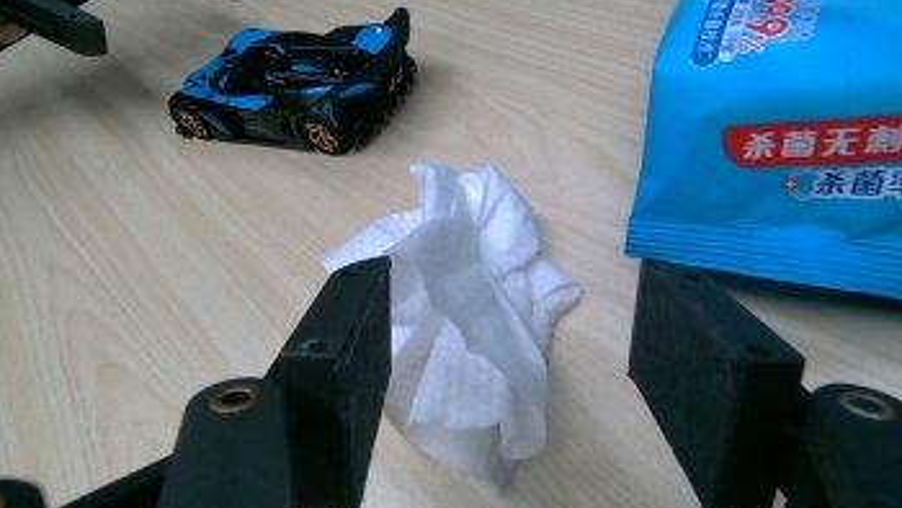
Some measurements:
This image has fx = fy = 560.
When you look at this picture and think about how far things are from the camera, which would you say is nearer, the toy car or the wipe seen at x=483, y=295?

The wipe

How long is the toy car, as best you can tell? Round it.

13 centimetres

